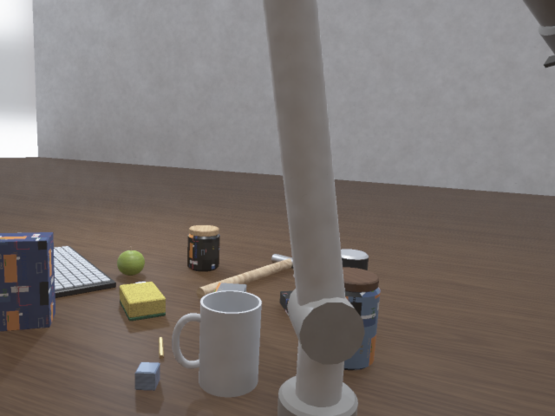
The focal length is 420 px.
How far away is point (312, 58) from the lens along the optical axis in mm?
420

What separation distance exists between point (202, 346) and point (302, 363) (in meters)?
0.144

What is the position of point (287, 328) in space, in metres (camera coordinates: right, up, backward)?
(0.018, -0.216, -0.763)

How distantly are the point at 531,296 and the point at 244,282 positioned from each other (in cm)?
67.4

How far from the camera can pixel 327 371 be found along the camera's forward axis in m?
0.474

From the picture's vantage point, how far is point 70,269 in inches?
37.90

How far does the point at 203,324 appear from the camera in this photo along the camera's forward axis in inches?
21.58

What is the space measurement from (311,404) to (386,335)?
0.313 m

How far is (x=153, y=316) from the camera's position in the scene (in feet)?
2.527

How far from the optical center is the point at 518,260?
134.9 centimetres

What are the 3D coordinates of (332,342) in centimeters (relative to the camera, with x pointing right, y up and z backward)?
(5.9, -14.5, -45.7)

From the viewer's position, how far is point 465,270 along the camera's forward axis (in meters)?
1.198

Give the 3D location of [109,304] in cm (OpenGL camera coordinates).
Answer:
(-32.9, -18.9, -82.0)

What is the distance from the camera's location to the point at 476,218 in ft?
7.055

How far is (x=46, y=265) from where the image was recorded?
2.267ft

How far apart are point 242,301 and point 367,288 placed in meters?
0.181

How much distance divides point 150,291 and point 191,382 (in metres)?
0.275
